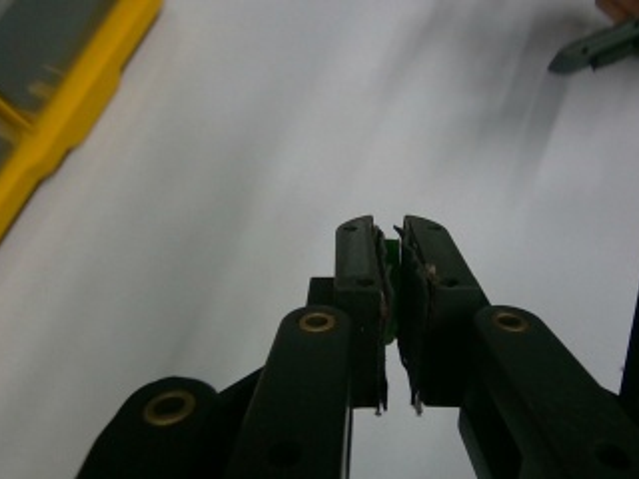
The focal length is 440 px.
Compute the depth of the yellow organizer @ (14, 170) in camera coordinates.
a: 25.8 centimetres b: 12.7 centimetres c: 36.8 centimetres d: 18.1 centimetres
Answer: a: 25.8 centimetres
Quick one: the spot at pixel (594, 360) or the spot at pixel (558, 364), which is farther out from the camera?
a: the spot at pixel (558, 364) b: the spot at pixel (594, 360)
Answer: b: the spot at pixel (594, 360)
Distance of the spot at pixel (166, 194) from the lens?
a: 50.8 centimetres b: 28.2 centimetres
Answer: b: 28.2 centimetres
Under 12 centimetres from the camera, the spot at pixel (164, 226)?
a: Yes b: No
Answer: b: No
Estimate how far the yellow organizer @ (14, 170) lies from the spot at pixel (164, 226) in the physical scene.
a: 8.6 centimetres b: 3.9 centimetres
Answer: a: 8.6 centimetres
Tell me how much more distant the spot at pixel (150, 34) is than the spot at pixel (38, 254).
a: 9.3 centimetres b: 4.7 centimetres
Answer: b: 4.7 centimetres
